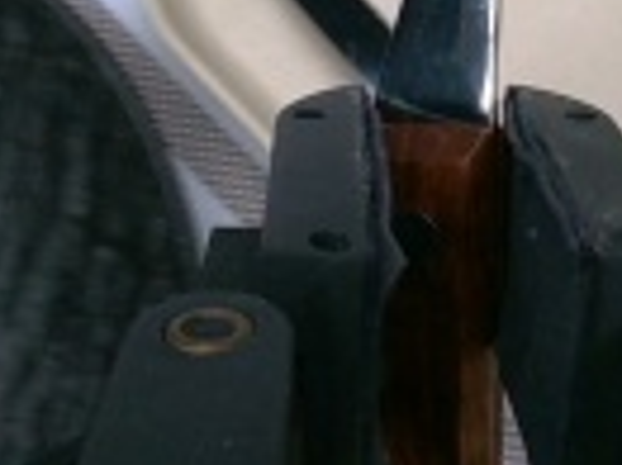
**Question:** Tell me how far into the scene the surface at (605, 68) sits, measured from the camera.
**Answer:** 8.2 in

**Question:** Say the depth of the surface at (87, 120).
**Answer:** 7.9 in

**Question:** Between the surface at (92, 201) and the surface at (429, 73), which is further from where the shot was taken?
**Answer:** The surface at (92, 201)

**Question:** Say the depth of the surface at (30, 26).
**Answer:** 8.0 in

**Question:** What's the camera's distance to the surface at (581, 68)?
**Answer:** 8.2 in

